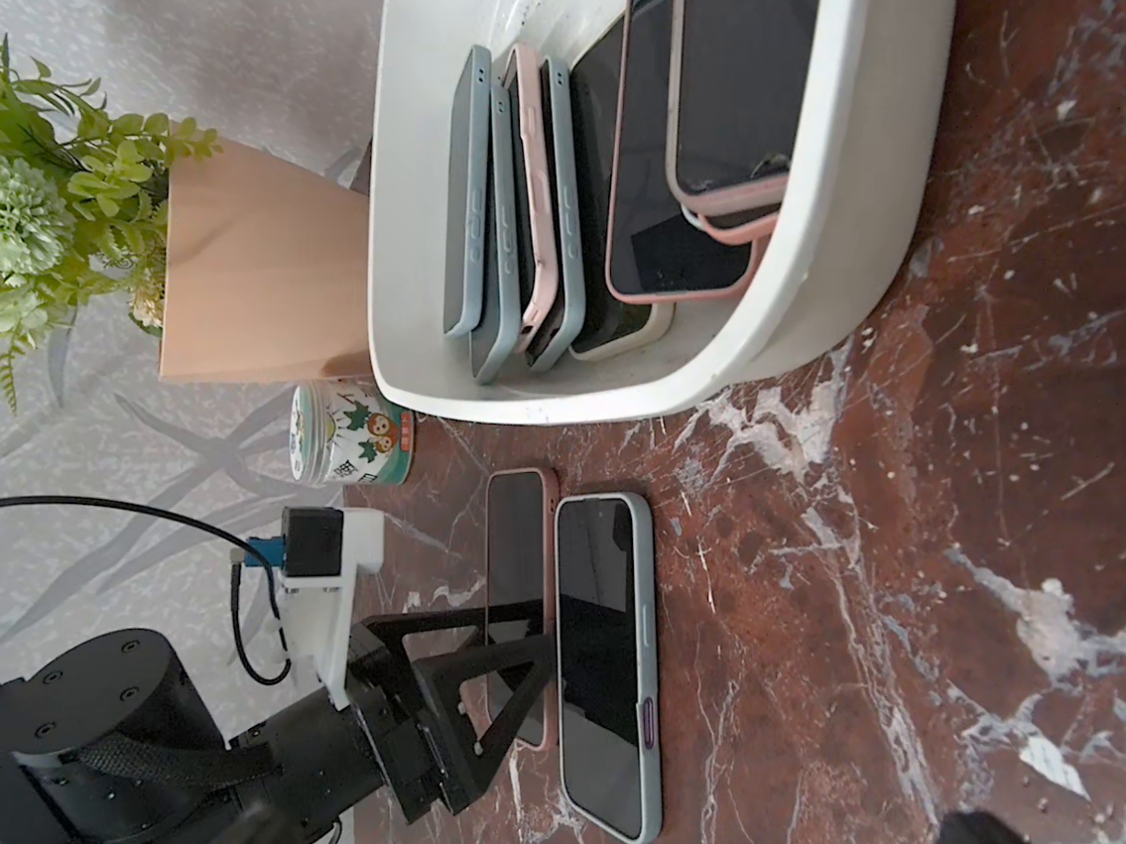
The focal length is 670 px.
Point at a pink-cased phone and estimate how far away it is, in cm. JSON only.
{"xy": [521, 63], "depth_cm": 36.2}
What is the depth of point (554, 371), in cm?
37.3
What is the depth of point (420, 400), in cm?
34.5
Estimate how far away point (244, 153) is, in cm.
53.0
